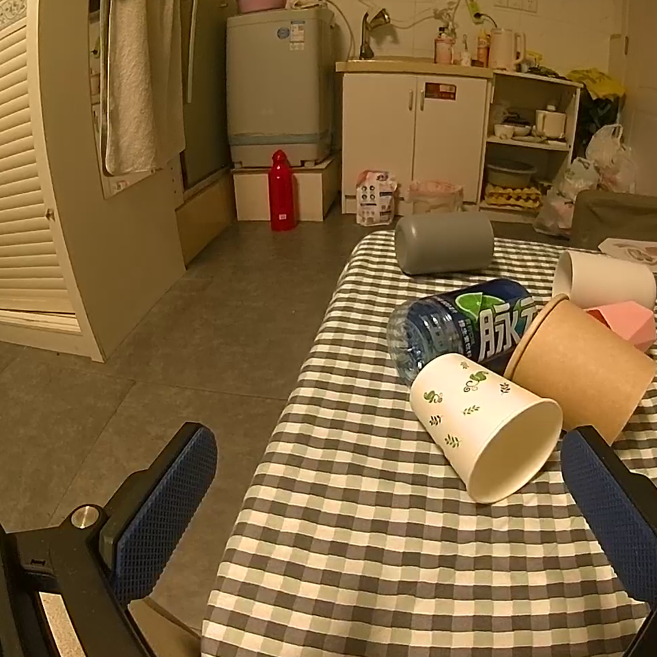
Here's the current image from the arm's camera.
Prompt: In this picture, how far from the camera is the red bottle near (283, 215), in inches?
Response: Around 76 inches.

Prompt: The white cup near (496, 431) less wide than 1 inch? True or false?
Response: False.

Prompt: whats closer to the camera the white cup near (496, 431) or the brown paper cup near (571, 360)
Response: The white cup.

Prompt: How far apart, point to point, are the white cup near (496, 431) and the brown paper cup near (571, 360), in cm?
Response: Around 7 centimetres.

